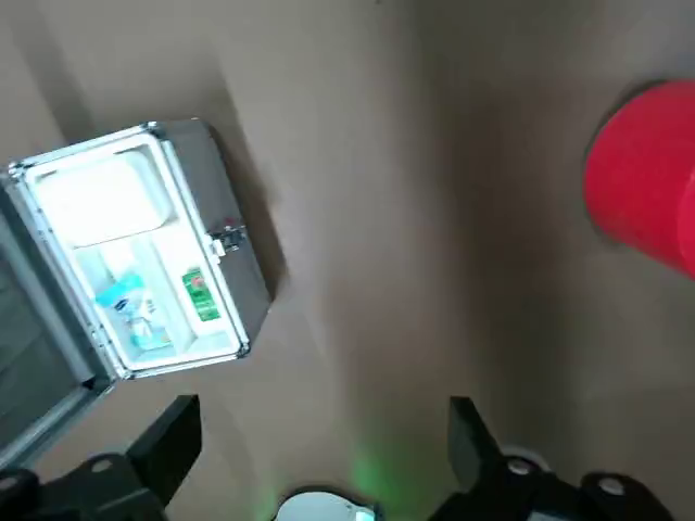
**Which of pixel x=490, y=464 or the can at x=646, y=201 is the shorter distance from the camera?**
Pixel x=490, y=464

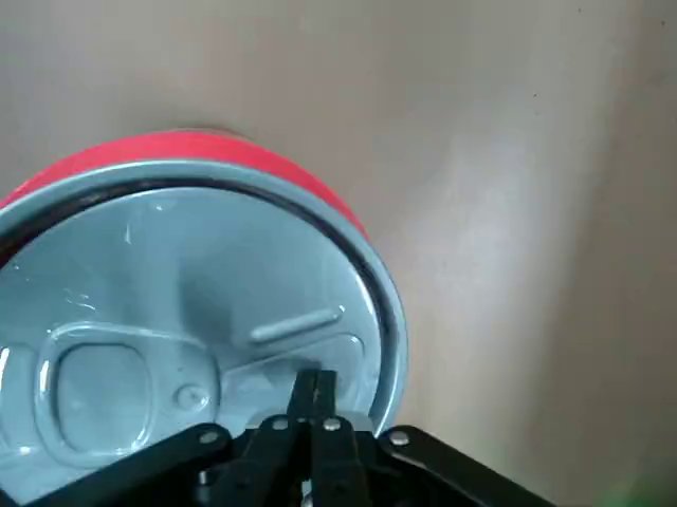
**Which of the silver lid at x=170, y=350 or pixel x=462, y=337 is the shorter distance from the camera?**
The silver lid at x=170, y=350

